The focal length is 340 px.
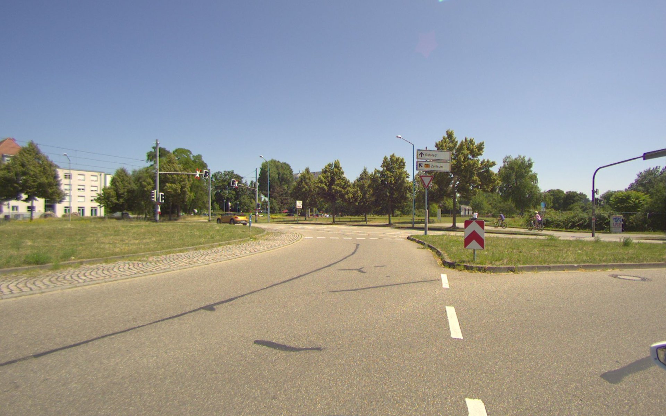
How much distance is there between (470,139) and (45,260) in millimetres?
35851

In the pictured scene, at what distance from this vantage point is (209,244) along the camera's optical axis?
12.2 m

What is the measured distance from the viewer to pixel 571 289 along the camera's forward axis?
21.8 ft

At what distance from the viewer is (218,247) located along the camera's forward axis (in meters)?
12.2

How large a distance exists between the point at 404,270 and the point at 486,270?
210cm

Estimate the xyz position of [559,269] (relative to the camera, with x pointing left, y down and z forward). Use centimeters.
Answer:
(-587, 148, 895)

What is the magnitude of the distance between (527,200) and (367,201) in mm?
30560

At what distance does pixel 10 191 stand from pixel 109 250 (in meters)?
58.9

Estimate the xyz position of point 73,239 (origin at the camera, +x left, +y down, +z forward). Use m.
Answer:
(9.52, 1.00, 12.42)

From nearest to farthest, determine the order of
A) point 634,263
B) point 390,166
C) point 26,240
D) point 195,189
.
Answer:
point 634,263, point 26,240, point 390,166, point 195,189

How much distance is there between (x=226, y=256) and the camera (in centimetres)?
1007

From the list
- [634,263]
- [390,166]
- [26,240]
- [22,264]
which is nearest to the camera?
[22,264]

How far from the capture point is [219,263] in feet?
29.7

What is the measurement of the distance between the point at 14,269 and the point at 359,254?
8647mm

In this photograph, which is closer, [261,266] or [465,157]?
[261,266]

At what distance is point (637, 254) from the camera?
1031 centimetres

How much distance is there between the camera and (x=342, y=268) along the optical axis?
338 inches

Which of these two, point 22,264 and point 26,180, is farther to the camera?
point 26,180

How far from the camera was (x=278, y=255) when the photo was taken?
10.9 meters

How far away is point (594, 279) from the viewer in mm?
7600

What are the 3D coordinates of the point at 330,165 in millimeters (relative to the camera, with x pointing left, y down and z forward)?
(785, -6704, 52776)

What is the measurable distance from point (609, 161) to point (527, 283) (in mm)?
25329

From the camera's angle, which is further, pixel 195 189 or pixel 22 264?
pixel 195 189
